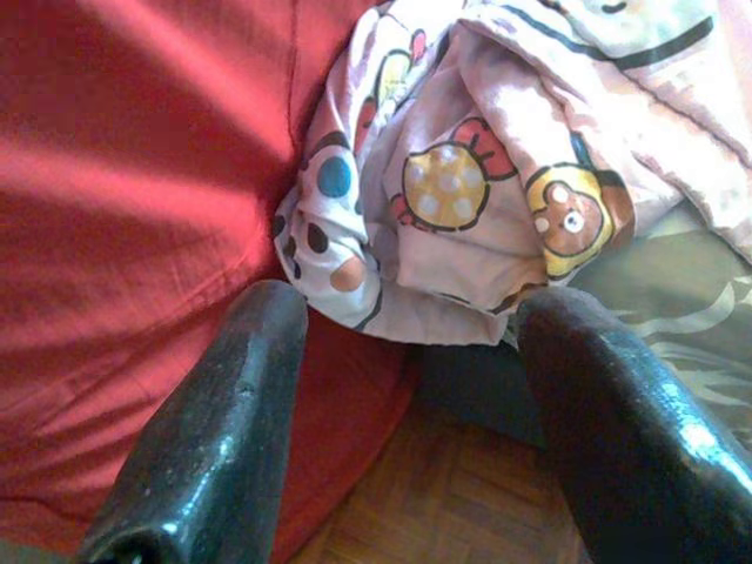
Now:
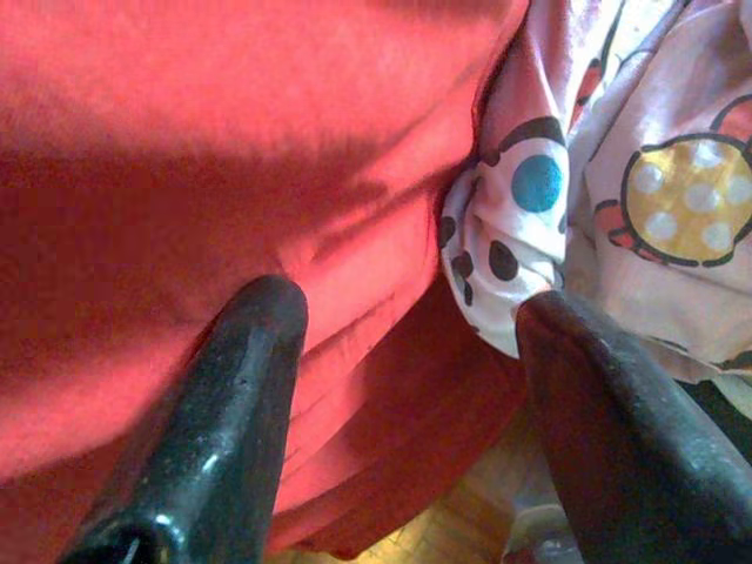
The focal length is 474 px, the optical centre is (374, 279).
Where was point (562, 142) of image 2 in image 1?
[348, 148]
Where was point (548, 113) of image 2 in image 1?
[336, 128]
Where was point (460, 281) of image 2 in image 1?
[290, 262]
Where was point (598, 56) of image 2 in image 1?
[371, 95]
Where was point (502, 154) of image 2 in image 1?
[310, 160]
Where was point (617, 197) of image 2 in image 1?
[400, 191]
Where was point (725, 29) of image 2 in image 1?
[453, 81]
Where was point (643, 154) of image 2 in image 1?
[410, 158]
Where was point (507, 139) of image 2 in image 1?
[313, 150]
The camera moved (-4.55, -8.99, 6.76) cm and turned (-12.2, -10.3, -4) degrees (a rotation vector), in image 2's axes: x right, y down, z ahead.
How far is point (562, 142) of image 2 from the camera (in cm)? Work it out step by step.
In image 1: (348, 148)
Lens distortion: small
With the camera's turn undone = (348, 148) rotated by (12.2, 10.3, 4) degrees = (449, 30)
Disparity in x = 449 - 562 = -113 px
Pixels from centre = 449 - 374 = 75 px
Depth = (focal length × move right - pixels from centre × move ahead) / disparity = (474 × (-4.55) - 75 × 6.76) / (-113) = (-2156.7 - 507) / (-113) = -2663.7 / (-113) = 23.6 cm
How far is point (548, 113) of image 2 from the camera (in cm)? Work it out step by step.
In image 1: (336, 128)
Lens distortion: small
With the camera's turn undone = (336, 128) rotated by (12.2, 10.3, 4) degrees = (438, 6)
Disparity in x = 438 - 548 = -110 px
Pixels from centre = 438 - 374 = 64 px
Depth = (focal length × move right - pixels from centre × move ahead) / disparity = (474 × (-4.55) - 64 × 6.76) / (-110) = (-2156.7 - 432.64) / (-110) = -2589.34 / (-110) = 23.5 cm
